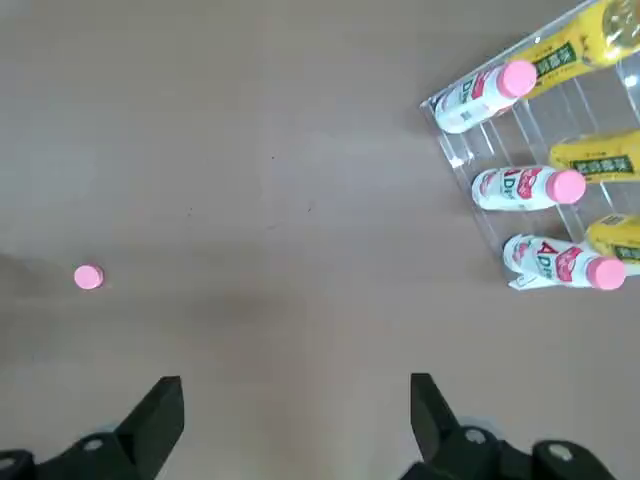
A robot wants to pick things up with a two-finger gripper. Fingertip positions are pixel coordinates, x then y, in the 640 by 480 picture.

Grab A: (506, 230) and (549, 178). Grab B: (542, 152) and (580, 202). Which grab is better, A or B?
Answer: B

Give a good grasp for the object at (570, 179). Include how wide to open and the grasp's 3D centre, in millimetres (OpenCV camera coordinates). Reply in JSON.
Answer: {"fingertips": [[545, 214], [547, 160]], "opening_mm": 67, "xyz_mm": [279, -68, 477]}

